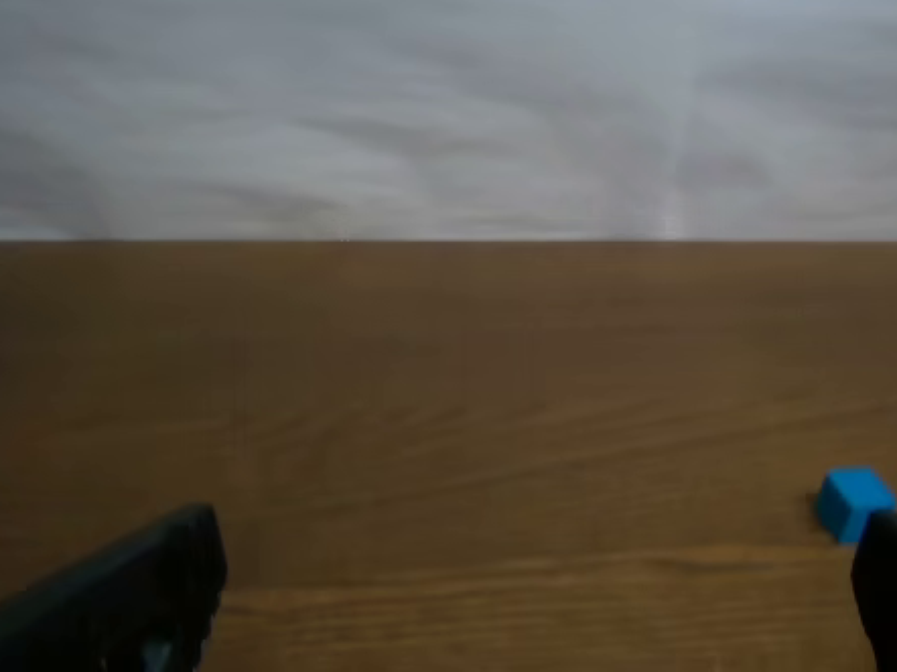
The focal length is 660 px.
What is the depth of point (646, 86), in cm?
60.1
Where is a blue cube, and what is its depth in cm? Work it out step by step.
Pixel: (855, 496)
Endpoints: (823, 525), (877, 476)
Span in pixels = √((877 - 823)² + (525 - 476)²) = 73 px
True span ≈ 3.9 cm
Depth = focal length · true span / span in pixels = 660 · 3.9 / 73 = 35.3 cm
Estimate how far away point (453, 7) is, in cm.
54.2
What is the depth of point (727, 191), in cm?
67.0
